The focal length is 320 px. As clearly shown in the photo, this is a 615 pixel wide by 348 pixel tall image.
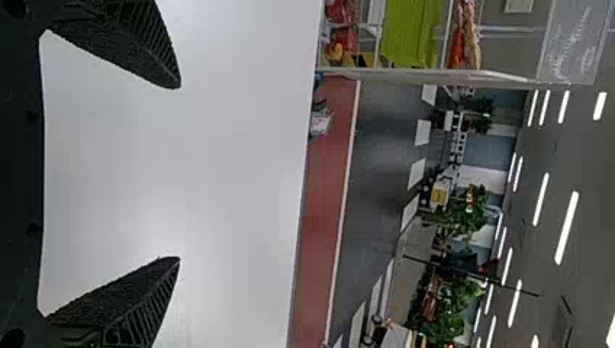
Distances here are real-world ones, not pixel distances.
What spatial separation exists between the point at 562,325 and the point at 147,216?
6152 millimetres

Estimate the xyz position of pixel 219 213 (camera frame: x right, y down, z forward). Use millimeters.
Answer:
(-118, 55, 421)

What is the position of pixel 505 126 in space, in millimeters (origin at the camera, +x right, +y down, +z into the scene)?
(7725, -1792, 12178)

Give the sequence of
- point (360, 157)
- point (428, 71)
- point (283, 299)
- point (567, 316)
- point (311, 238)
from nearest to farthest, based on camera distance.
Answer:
point (283, 299) < point (428, 71) < point (311, 238) < point (360, 157) < point (567, 316)

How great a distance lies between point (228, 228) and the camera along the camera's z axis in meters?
0.44

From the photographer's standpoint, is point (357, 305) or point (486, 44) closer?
point (486, 44)

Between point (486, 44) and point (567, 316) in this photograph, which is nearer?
point (486, 44)

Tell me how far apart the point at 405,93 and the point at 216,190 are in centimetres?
486.5

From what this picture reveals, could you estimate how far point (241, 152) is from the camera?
1.440 ft

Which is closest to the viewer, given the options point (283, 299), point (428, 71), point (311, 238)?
point (283, 299)

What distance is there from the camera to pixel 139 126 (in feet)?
0.99

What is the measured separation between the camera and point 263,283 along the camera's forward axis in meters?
0.55

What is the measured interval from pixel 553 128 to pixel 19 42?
30.987 ft

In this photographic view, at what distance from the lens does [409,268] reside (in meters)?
8.04

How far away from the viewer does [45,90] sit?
9.08 inches

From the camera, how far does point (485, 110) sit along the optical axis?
12396 mm

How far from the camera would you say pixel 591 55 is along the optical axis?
3.958 ft

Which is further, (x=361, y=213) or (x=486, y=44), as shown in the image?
(x=361, y=213)

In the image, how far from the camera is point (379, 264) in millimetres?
5234

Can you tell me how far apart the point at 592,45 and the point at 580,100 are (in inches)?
244.01

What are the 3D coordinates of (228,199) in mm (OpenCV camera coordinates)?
(-109, 37, 432)

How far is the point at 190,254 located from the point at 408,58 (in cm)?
122.0

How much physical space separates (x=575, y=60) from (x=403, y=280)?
7.19m
